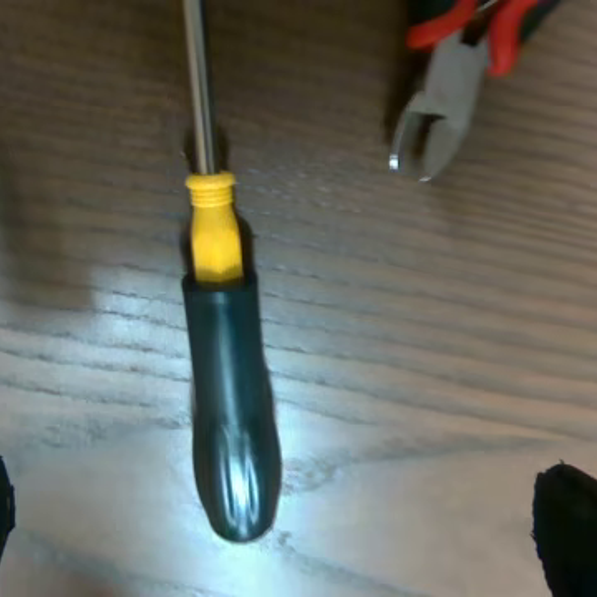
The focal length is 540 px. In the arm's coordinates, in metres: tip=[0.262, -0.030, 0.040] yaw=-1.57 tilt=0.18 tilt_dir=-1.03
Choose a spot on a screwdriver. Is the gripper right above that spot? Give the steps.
Screwdriver: at (232, 420)
Spot straight below the gripper: (247, 385)
Gap right in the picture ≈ -0.004 m
Gap up in the picture ≈ -0.009 m
Picture right, in the arm's axes = (cos(yaw), sin(yaw)) = (cos(-1.57), sin(-1.57)) = (0.001, -1.000)
Picture up, in the arm's axes = (-sin(yaw), cos(yaw)) = (1.000, 0.001)
Move = gap right * picture right + gap up * picture up = -0.004 * (0.001, -1.000) + (-0.009) * (1.000, 0.001) = (-0.009, 0.004) m
Target = tip + move = (0.262, -0.030) + (-0.009, 0.004) = (0.253, -0.026) m
Length of the move = sqrt((-0.009)^2 + 0.004^2) = 0.010 m
Lined up (within 0.02 m)? 0.010 < 0.02, so yes
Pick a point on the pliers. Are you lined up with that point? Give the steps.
Pliers: at (473, 32)
Spot straight below the gripper: (247, 385)
Gap right in the picture ≈ 0.050 m
Gap up in the picture ≈ 0.079 m
Picture right, in the arm's axes = (cos(yaw), sin(yaw)) = (cos(-1.57), sin(-1.57)) = (0.001, -1.000)
Picture up, in the arm's axes = (-sin(yaw), cos(yaw)) = (1.000, 0.001)
Move = gap right * picture right + gap up * picture up = 0.050 * (0.001, -1.000) + 0.079 * (1.000, 0.001) = (0.079, -0.050) m
Target = tip + move = (0.262, -0.030) + (0.079, -0.050) = (0.341, -0.080) m
Length of the move = sqrt(0.079^2 + (-0.050)^2) = 0.093 m
Lined up (within 0.02 m)? 0.093 >= 0.02, so no
